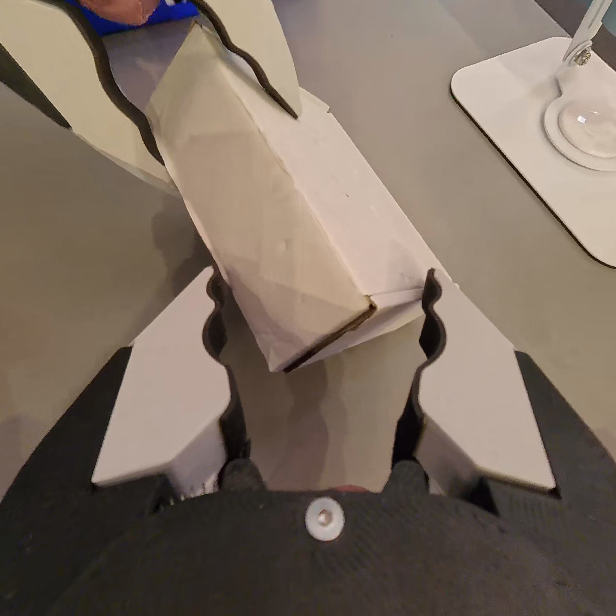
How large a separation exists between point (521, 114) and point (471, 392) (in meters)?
0.31

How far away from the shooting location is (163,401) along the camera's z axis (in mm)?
75

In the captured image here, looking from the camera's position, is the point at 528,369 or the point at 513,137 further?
the point at 513,137

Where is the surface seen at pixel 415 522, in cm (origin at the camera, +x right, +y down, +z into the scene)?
(1.7, 3.3, 4.9)

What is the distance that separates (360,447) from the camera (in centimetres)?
18.9

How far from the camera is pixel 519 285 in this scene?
0.22 m

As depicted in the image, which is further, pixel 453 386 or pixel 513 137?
pixel 513 137

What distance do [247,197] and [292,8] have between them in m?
0.31

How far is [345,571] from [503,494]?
0.03 meters

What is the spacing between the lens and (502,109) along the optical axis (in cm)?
27.3

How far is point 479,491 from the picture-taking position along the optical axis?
60 millimetres

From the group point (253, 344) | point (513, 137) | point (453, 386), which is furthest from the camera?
point (513, 137)

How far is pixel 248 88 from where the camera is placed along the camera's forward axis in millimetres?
141

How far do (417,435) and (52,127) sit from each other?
334 millimetres

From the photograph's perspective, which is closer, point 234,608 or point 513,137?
point 234,608

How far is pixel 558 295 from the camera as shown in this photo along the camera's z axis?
0.727ft

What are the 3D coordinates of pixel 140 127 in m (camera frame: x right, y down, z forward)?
(-0.074, -0.080, 0.144)

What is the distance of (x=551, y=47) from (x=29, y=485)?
1.571 feet

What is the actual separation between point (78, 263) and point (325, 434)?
0.20 metres

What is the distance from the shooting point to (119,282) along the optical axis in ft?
0.71

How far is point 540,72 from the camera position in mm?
288

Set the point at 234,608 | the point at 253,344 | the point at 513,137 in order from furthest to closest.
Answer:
1. the point at 513,137
2. the point at 253,344
3. the point at 234,608

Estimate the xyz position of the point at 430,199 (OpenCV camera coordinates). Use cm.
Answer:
(9.8, -8.5, 24.5)
